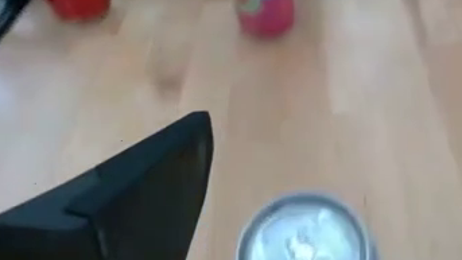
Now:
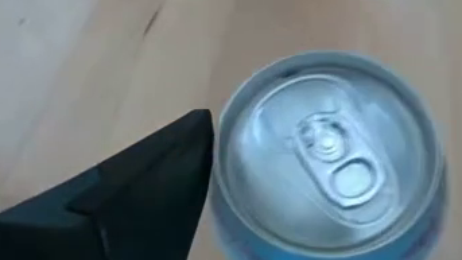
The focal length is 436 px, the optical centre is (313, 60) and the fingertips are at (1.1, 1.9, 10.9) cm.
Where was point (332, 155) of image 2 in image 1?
out of view
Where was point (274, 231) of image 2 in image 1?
out of view
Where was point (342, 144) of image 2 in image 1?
[313, 252]
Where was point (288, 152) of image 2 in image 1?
out of view
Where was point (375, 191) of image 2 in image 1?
out of view
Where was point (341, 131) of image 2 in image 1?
[310, 244]
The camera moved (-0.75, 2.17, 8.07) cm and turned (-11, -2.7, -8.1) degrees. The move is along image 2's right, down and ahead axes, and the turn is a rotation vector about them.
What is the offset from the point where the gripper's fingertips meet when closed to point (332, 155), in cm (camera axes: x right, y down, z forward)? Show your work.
In image 1: out of view, so can't triangulate
Estimated depth ≈ 10.0 cm
Right of the camera = (x - centre x) * depth / focal length = (332 - 313) * 10.0 / 436 = 0.4 cm
Down from the camera = (y - centre y) * depth / focal length = (155 - 60) * 10.0 / 436 = 2.2 cm
Offset = (right, down, depth) - fingertips = (0.4, 2.2, 10.0) - (1.1, 1.9, 10.9) = (-0.7, 0.3, -0.9) cm
Between the fingers? yes
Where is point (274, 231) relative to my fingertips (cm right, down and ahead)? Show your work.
In image 1: out of view, so can't triangulate
Estimated depth ≈ 9.3 cm
Right of the camera = (x - centre x) * depth / focal length = (274 - 313) * 9.3 / 436 = -0.8 cm
Down from the camera = (y - centre y) * depth / focal length = (231 - 60) * 9.3 / 436 = 3.6 cm
Offset = (right, down, depth) - fingertips = (-0.8, 3.6, 9.3) - (1.1, 1.9, 10.9) = (-1.9, 1.7, -1.6) cm
Between the fingers? maybe
